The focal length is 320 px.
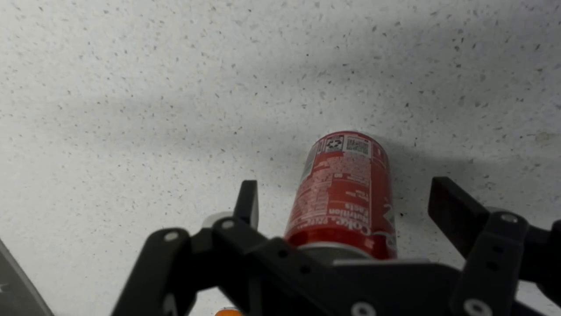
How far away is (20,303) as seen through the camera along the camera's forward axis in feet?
1.521

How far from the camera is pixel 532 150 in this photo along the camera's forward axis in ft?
0.623

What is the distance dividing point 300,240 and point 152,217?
20.8cm

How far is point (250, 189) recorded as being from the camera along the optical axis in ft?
0.477

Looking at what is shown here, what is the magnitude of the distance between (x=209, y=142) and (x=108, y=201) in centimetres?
13.8

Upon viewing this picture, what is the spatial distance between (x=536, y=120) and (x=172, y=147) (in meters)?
0.240

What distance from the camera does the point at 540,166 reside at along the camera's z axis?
19.4 cm

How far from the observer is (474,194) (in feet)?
0.700

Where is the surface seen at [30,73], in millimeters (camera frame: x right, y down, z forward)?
(-193, -64, 247)

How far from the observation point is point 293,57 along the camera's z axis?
0.194 metres

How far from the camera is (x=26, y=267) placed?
413 mm

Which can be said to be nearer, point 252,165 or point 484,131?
point 484,131

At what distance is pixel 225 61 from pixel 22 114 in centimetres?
19.6

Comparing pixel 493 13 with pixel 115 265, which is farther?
pixel 115 265

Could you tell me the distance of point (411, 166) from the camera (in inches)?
8.41

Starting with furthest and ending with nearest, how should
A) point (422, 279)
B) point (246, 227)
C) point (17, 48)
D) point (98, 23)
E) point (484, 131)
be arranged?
point (17, 48) > point (98, 23) > point (484, 131) > point (246, 227) > point (422, 279)

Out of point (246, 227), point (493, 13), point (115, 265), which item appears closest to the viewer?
point (246, 227)

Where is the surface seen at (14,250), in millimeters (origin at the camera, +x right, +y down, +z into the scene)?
(-330, 114, 396)

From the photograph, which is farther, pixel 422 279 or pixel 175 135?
pixel 175 135

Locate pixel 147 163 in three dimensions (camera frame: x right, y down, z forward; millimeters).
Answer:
(-112, 5, 267)

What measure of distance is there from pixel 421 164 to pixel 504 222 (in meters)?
0.100

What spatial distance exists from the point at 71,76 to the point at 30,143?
0.096 metres

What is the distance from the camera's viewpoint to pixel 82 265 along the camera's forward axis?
377 millimetres
